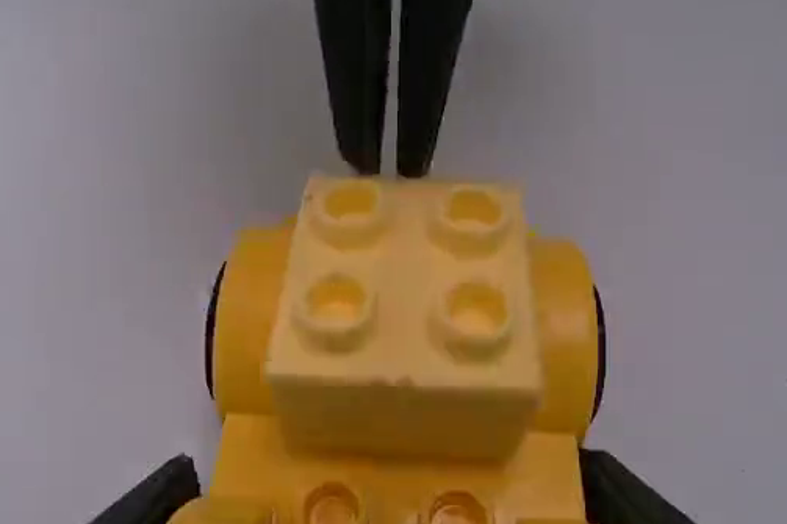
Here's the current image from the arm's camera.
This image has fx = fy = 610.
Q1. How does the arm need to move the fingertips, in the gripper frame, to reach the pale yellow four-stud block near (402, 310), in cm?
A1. 0.2 centimeters to the right, 3.5 centimeters up and 0.6 centimeters back from the fingertips.

